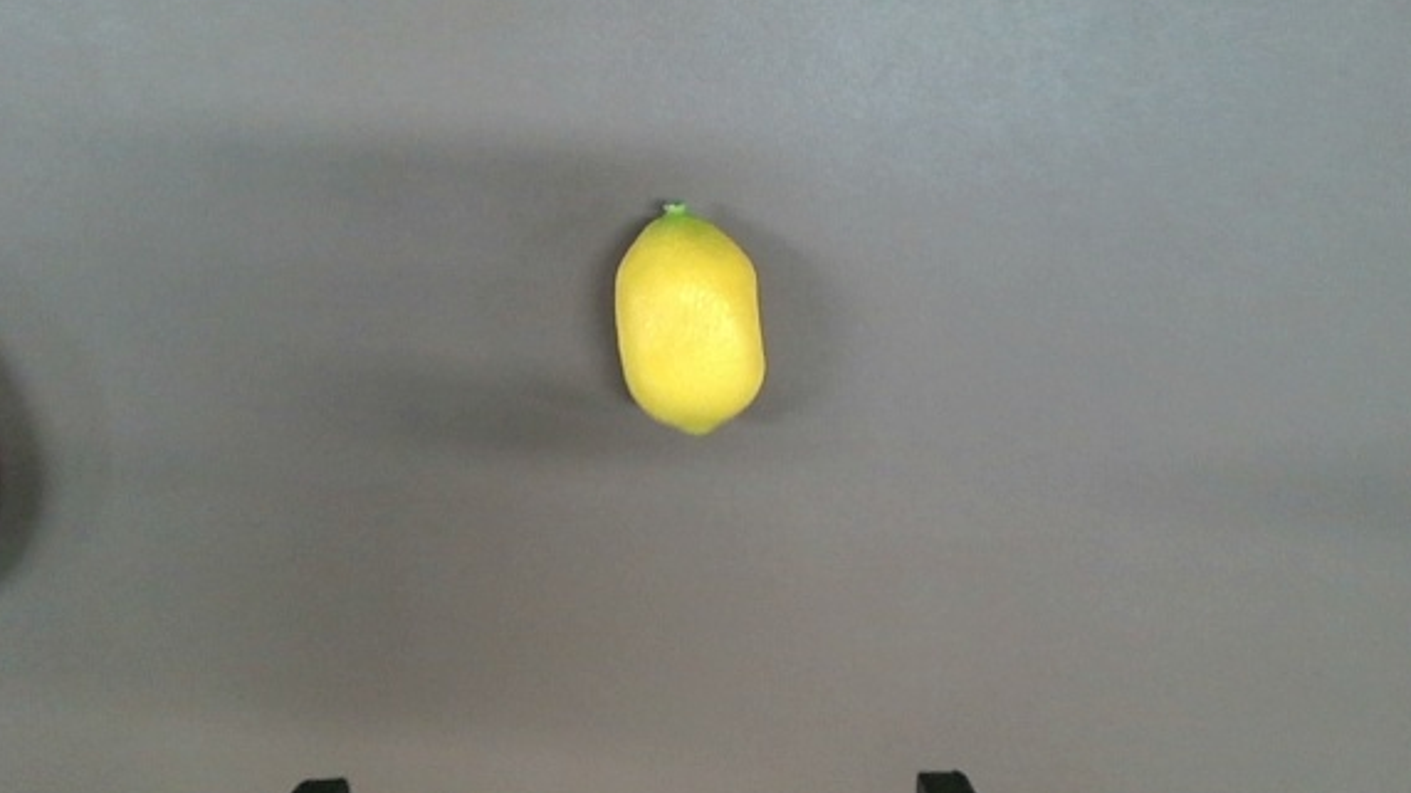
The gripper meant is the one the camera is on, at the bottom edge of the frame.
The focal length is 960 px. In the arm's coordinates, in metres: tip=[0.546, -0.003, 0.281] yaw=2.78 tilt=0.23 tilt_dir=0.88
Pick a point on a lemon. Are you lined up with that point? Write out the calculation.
Lemon: pixel (690, 349)
Going straight down, the gripper lands at: (710, 402)
Error right in the image ≈ -0.007 m
Error up in the image ≈ 0.022 m
Image right, in the arm's axes = (cos(yaw), sin(yaw)) = (cos(2.78), sin(2.78)) = (-0.935, 0.354)
Image up, in the arm's axes = (-sin(yaw), cos(yaw)) = (-0.354, -0.935)
Move = error right · image right + error up · image up = -0.007 · (-0.935, 0.354) + 0.022 · (-0.354, -0.935) = (-0.001, -0.023) m
Goal = tip + move = (0.546, -0.003) + (-0.001, -0.023) = (0.545, -0.026) m
Distance to move = √((-0.001)² + (-0.023)²) = 0.023 m
Lined up (within 0.02 m)? 0.023 ≥ 0.02, so no
